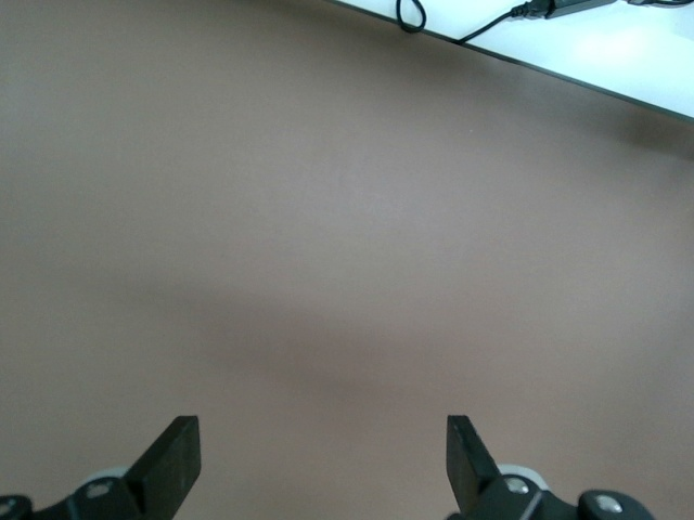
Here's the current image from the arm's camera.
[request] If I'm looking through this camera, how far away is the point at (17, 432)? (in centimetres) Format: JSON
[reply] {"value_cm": 56}
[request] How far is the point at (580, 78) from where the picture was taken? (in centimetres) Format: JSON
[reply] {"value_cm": 57}
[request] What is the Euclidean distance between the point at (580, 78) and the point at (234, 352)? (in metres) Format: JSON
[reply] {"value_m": 0.60}
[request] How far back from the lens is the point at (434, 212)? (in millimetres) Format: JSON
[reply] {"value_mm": 574}
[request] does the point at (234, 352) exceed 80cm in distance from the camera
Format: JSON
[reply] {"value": false}
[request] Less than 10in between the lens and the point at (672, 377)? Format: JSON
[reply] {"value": false}
